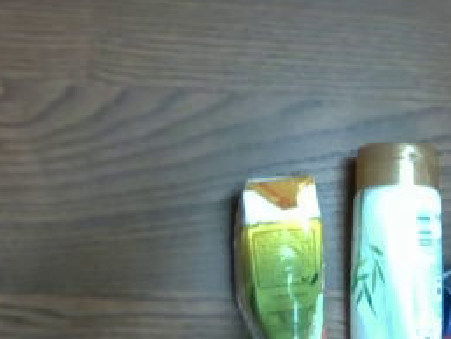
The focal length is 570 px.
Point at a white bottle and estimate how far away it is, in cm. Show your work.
Position in the image: (395, 254)
Edges: (350, 331), (441, 331)
Apparent size = 441 - 350 = 91 px
Physical size ≈ 5.2 cm
Depth = focal length × physical size / apparent size = 570 × 5.2 / 91 = 32.6 cm
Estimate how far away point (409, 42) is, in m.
0.367
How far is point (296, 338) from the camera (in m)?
0.284
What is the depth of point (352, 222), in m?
0.355
